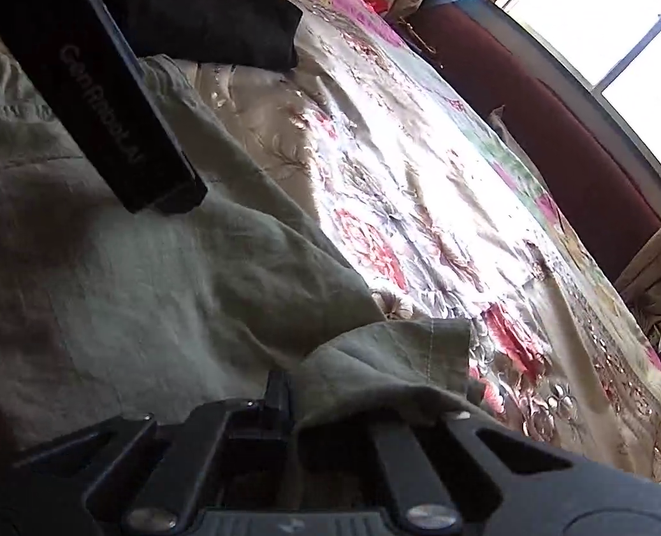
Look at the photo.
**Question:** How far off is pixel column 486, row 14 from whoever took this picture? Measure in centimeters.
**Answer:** 212

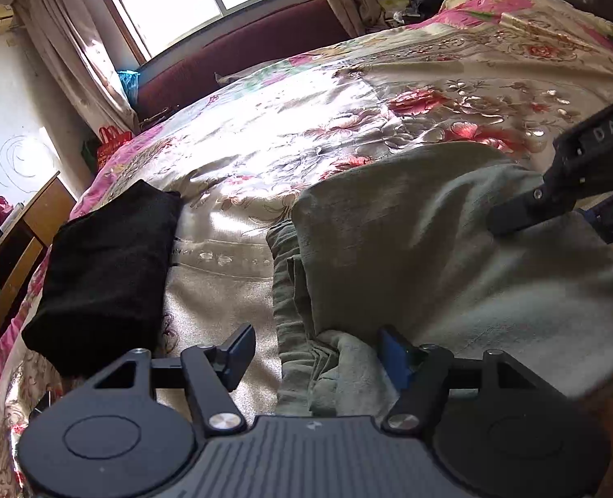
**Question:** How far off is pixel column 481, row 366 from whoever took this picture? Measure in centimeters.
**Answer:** 8

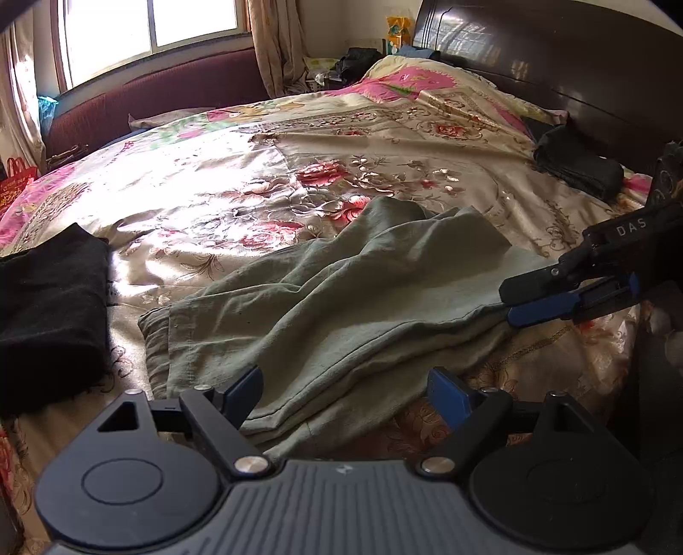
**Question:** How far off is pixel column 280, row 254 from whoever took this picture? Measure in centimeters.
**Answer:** 29

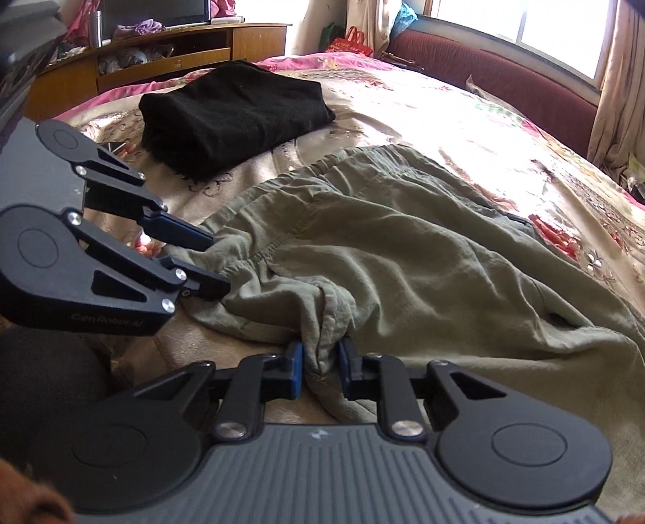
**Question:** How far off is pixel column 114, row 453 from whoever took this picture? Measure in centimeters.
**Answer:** 4

